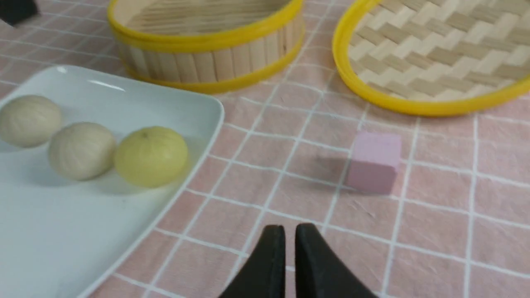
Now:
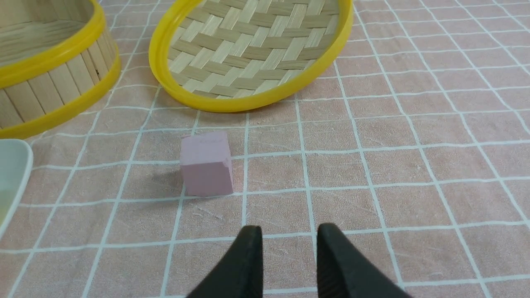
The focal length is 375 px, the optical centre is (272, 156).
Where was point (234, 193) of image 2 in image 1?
[391, 195]
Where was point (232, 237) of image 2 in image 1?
[382, 239]
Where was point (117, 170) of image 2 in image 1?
[286, 144]
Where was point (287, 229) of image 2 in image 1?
[441, 249]
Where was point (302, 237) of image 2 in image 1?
[455, 261]
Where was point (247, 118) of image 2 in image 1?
[418, 122]
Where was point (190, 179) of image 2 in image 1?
[353, 172]
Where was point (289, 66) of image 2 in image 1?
[480, 79]
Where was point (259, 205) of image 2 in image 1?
[416, 215]
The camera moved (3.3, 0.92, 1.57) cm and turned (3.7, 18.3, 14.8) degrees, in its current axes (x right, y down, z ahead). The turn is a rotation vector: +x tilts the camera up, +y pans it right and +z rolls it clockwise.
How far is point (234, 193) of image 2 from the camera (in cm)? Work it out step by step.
Match in image 1: (391, 195)
Lens distortion: small
With the camera's turn undone = (391, 195) rotated by (-3.7, -18.3, -14.8) degrees = (278, 202)
Parallax in x = 278 - 234 = 44 px
Pixels from centre = 278 - 272 = 6 px
Depth = (focal length × move right - pixels from centre × move ahead) / parallax = (375 × 3.3 - 6 × 1.57) / 44 = (1237.5 - 9.42) / 44 = 1228.08 / 44 = 27.9 cm
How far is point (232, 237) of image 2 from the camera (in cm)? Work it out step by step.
Match in image 1: (382, 239)
Lens distortion: small
With the camera's turn undone = (382, 239) rotated by (-3.7, -18.3, -14.8) degrees = (281, 245)
Parallax in x = 281 - 232 = 49 px
Pixels from centre = 281 - 272 = 9 px
Depth = (focal length × move right - pixels from centre × move ahead) / parallax = (375 × 3.3 - 9 × 1.57) / 49 = (1237.5 - 14.13) / 49 = 1223.37 / 49 = 25.0 cm
